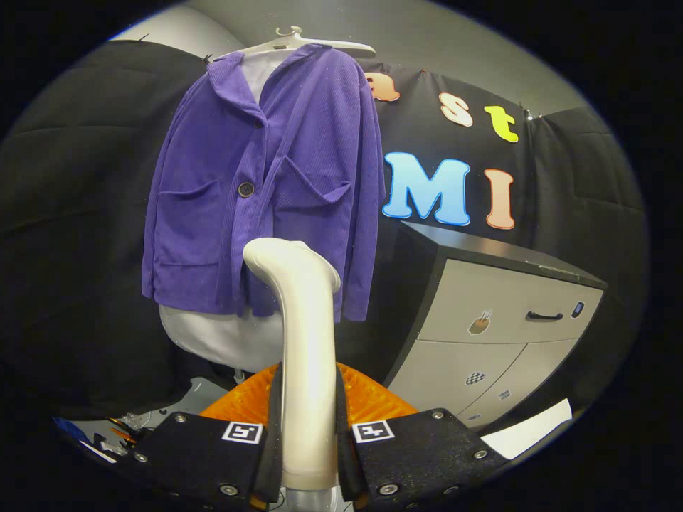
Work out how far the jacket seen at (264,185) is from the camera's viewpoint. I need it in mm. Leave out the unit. 260
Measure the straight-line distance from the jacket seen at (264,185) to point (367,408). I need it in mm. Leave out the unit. 272
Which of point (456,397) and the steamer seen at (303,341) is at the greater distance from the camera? point (456,397)
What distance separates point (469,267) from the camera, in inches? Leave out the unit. 10.9
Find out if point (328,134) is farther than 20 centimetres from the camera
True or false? true
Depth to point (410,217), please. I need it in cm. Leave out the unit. 85.1
